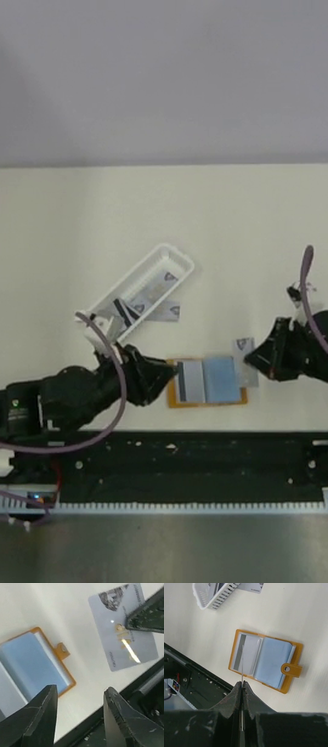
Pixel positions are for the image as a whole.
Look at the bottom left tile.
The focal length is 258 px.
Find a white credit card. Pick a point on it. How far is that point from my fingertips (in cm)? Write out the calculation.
Where the fingertips would meet: at (78, 693), depth ≈ 14.9 cm
White credit card: at (116, 637), depth ≈ 26.8 cm
Forward = object depth − fingertip depth = 26.8 − 14.9 = 11.9 cm
Right of the fingertips ≈ 4.0 cm
Down from the fingertips ≈ -4.3 cm
Total distance = √(forward² + right² + down²) = √(11.9² + 4.0² + (-4.3)²) = 13.3 cm
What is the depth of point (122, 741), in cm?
8.8
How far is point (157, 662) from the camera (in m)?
0.525
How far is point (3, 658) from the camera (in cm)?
32.8
